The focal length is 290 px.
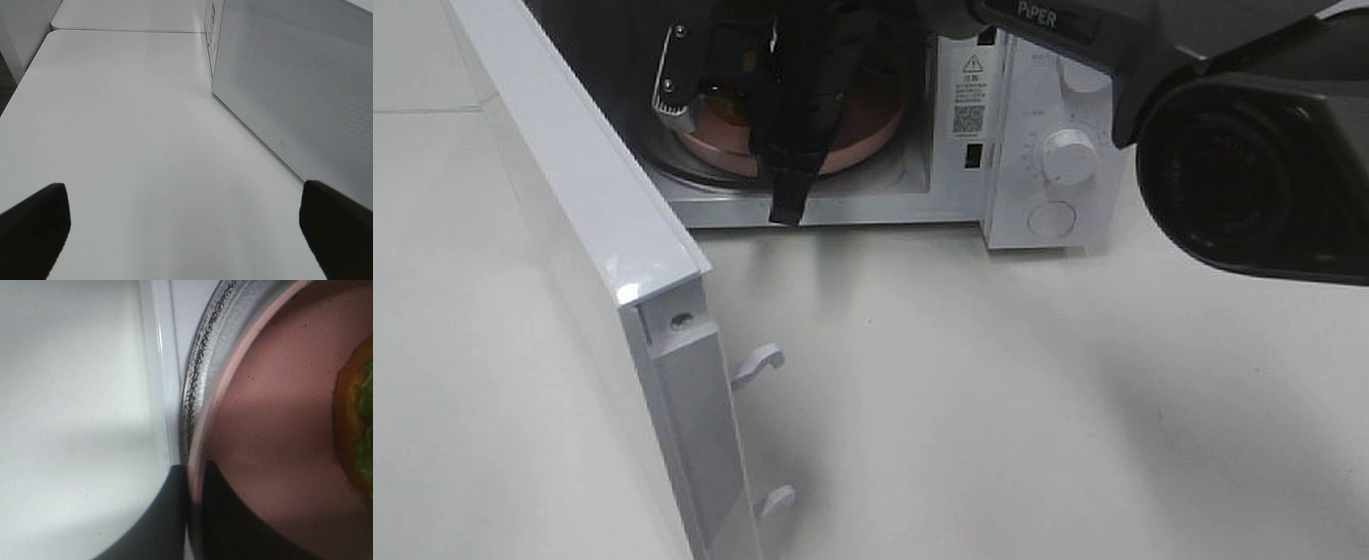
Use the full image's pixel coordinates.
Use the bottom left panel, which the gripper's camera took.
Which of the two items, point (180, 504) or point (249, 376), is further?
point (249, 376)

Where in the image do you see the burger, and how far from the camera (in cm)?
(355,420), 13.3 cm

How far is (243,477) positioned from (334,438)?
5.1cm

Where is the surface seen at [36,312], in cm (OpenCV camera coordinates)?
(-8.2, -5.3, 16.1)

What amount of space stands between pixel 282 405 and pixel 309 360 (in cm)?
2.6

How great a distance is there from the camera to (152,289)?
0.13 meters

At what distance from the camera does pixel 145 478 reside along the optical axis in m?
0.18

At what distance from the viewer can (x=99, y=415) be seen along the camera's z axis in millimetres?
172

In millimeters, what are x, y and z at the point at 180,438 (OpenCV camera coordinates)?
(-3, 13, 130)

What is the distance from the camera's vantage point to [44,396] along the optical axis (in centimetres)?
16.3

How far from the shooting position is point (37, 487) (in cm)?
16.3

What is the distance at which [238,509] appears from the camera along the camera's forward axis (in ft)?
0.27

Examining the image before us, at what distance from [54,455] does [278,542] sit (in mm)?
137

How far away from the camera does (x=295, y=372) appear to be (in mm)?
140

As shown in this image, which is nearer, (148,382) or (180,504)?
(180,504)

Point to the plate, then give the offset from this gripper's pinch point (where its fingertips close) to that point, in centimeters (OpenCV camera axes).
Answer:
[274,425], offset (4.1, -2.3, 1.8)

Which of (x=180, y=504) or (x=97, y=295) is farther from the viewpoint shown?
(x=97, y=295)

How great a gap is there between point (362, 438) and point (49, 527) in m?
0.17

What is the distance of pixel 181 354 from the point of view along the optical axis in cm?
13.3
